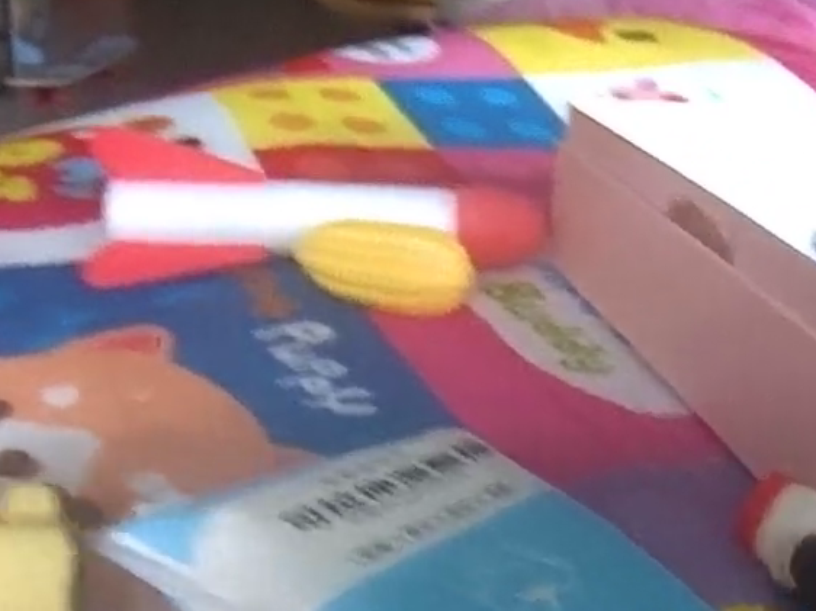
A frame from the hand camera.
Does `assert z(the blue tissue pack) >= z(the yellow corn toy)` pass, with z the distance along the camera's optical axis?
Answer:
No.
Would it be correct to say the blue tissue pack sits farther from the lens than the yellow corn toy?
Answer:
No.
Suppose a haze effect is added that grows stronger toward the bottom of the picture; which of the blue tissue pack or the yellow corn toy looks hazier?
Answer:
The blue tissue pack.
